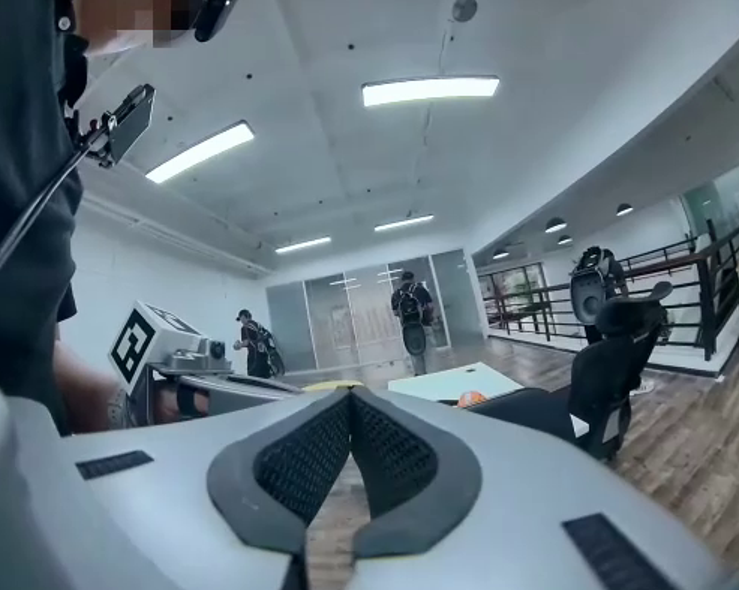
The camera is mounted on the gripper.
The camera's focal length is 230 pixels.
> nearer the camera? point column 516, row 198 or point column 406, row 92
Point column 406, row 92
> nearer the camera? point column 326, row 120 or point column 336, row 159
Point column 326, row 120
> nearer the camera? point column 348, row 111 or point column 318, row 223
Point column 348, row 111
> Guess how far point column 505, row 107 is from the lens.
Around 2.24 m
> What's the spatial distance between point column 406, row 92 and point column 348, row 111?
Around 1.24 m
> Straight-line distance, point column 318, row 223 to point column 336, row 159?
Around 2.11 m
